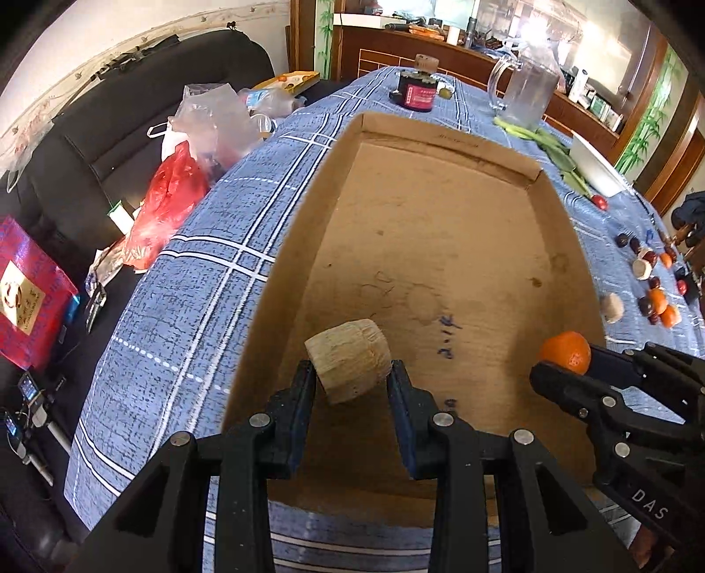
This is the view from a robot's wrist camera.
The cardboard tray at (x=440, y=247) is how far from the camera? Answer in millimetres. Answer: Approximately 184 millimetres
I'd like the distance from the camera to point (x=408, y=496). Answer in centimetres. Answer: Approximately 10.5 centimetres
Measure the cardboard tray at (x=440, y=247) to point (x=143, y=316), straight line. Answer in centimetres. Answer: Approximately 20.6 centimetres
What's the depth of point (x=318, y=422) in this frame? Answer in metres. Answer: Approximately 0.124 metres
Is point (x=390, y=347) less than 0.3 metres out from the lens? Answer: Yes
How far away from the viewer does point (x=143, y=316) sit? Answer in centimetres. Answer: Approximately 13.2 centimetres
